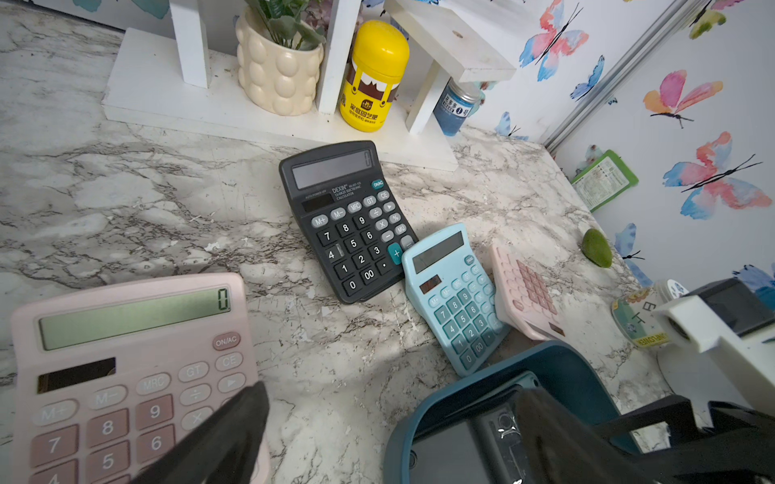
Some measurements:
[request] the pink calculator less than 10 centimetres from the end effector fingertips
Format: JSON
[reply] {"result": false}
